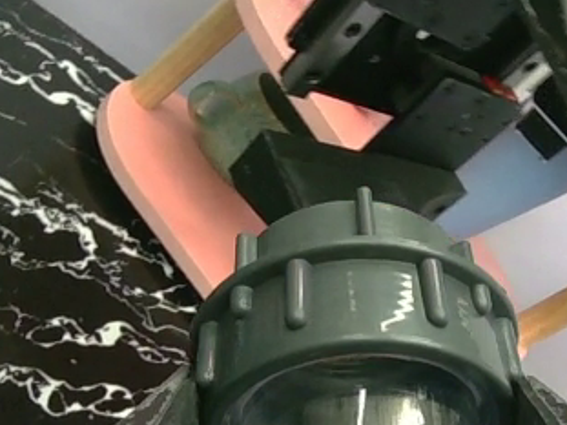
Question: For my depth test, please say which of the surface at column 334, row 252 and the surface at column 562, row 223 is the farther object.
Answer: the surface at column 562, row 223

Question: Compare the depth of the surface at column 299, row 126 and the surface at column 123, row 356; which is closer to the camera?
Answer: the surface at column 123, row 356

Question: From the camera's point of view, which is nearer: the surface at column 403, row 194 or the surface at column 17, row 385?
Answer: the surface at column 403, row 194

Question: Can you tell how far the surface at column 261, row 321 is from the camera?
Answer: 0.122 meters

